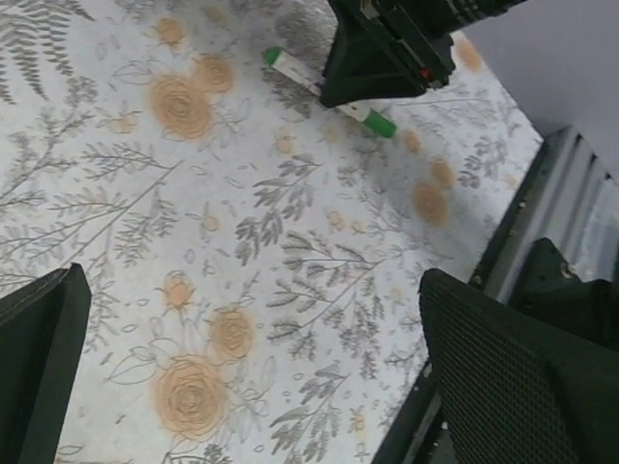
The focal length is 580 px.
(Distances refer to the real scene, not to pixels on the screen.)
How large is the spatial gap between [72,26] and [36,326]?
26.5cm

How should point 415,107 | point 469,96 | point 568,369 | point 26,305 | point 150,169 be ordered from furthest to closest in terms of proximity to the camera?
1. point 469,96
2. point 415,107
3. point 150,169
4. point 26,305
5. point 568,369

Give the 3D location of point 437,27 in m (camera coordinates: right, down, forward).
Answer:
(0.073, -0.117, 0.329)

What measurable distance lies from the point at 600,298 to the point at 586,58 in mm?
341

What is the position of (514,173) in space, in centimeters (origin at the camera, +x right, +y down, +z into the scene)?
(19.8, -5.8, 57.6)

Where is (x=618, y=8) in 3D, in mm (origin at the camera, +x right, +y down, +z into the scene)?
(319, -232, 611)

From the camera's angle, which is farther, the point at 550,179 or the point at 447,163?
the point at 550,179

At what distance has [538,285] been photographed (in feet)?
1.666

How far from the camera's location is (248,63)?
1.309 feet

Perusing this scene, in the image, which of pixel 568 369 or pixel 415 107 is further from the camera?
pixel 415 107

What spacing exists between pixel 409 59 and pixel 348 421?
21.9cm

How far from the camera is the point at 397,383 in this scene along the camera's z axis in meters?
0.385

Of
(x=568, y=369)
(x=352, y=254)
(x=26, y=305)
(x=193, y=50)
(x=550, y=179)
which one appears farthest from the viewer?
(x=550, y=179)

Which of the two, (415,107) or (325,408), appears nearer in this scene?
(325,408)

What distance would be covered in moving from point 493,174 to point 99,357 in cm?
40.8

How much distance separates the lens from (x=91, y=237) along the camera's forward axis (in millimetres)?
285

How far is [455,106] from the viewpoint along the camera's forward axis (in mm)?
553

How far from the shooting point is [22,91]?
11.28 inches

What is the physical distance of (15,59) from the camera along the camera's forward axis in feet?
0.952

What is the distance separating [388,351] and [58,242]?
0.221m

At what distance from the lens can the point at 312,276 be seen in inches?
14.56

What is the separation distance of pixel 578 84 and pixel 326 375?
0.505m

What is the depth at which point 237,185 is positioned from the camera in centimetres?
35.6
